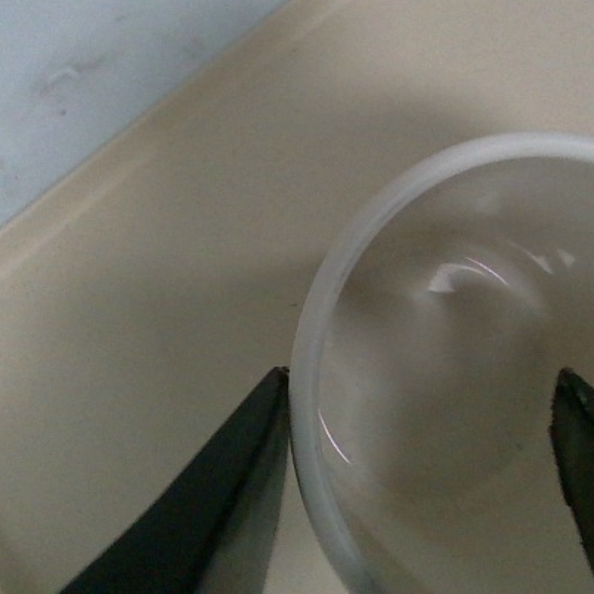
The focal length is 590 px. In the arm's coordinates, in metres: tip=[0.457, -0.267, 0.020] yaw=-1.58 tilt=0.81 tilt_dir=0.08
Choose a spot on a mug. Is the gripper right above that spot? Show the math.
Mug: pixel (522, 257)
Where the gripper would land: (404, 393)
Offset right in the image: about 0.034 m
Offset up in the image: about 0.038 m
Image right, in the arm's axes = (cos(yaw), sin(yaw)) = (cos(-1.58), sin(-1.58)) = (-0.009, -1.000)
Image up, in the arm's axes = (-sin(yaw), cos(yaw)) = (1.000, -0.009)
Move = offset right * image right + offset up * image up = 0.034 * (-0.009, -1.000) + 0.038 * (1.000, -0.009) = (0.038, -0.034) m
Target = tip + move = (0.457, -0.267) + (0.038, -0.034) = (0.495, -0.301) m
Distance to move = sqrt(0.038^2 + (-0.034)^2) = 0.051 m
Lined up (within 0.02 m)? 0.051 >= 0.02, so no
